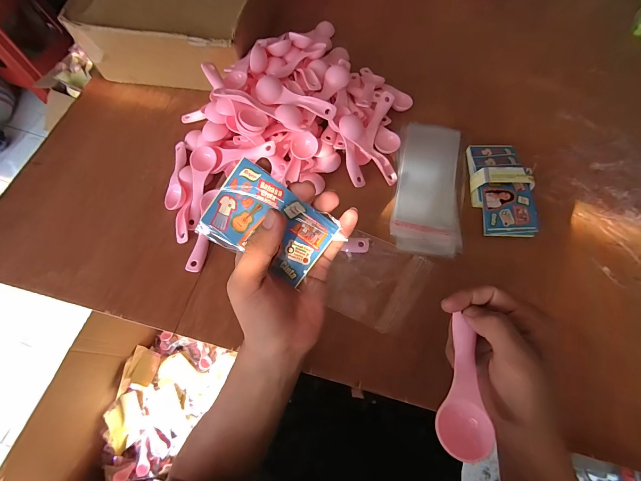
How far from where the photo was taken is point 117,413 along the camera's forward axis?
952 mm

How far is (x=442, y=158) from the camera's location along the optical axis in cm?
43.2

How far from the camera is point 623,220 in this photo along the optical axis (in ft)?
1.300

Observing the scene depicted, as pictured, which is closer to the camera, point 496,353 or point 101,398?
point 496,353

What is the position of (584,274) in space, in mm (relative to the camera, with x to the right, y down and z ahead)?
(319, 41, 369)

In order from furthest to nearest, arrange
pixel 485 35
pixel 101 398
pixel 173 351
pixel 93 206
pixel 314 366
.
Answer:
pixel 173 351
pixel 101 398
pixel 485 35
pixel 93 206
pixel 314 366

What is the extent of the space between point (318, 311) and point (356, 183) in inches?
9.06

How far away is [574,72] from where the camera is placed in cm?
50.2

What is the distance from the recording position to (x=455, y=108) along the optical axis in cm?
48.7

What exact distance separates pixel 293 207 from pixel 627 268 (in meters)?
0.426

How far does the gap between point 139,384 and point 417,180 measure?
1.055 m

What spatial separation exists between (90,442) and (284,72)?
1.145 meters

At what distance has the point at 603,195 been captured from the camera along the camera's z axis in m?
0.409

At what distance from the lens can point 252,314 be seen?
0.674 feet

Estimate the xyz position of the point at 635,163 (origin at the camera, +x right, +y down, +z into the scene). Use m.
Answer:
(0.440, -0.108, 0.426)

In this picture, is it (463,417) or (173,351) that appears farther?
(173,351)

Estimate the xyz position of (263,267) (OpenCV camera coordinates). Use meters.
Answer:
(-0.038, 0.018, 0.202)

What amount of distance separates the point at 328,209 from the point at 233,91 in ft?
0.867

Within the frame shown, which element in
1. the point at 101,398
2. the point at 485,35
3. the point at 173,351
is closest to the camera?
the point at 485,35

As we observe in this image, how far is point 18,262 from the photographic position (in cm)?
39.4

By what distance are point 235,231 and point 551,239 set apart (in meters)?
0.385

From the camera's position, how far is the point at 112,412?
942mm
